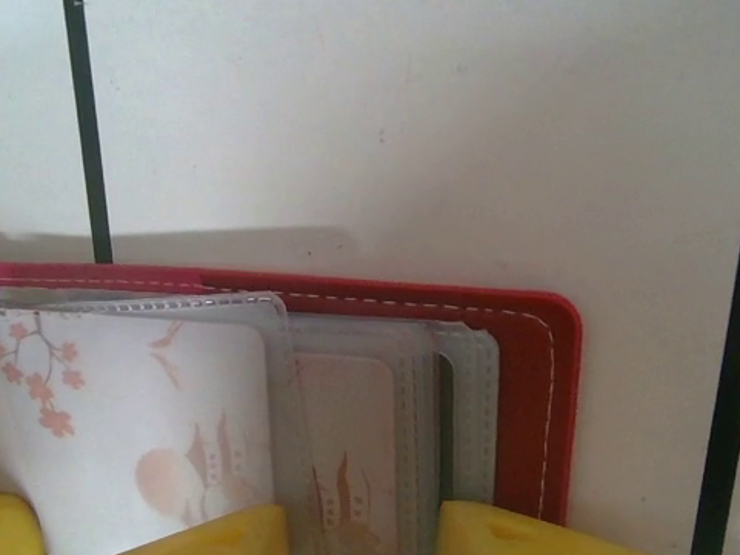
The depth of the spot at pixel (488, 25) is 80 mm.
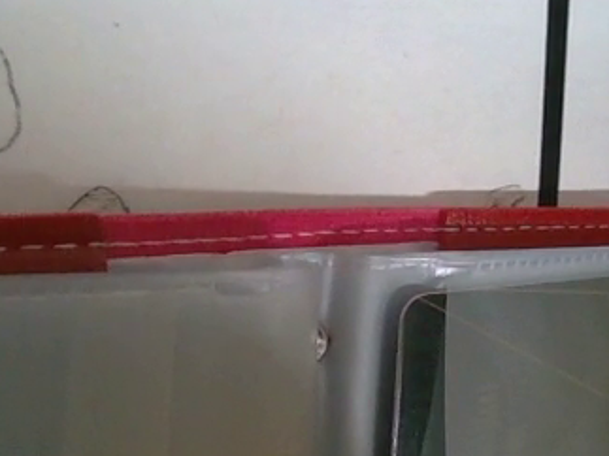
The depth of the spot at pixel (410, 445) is 94 mm.
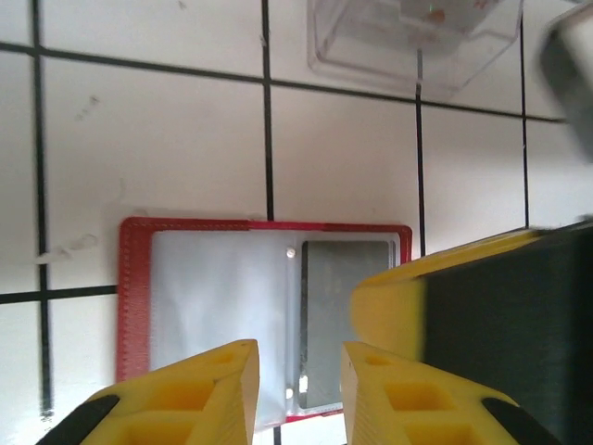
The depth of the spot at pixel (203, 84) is 176 mm.
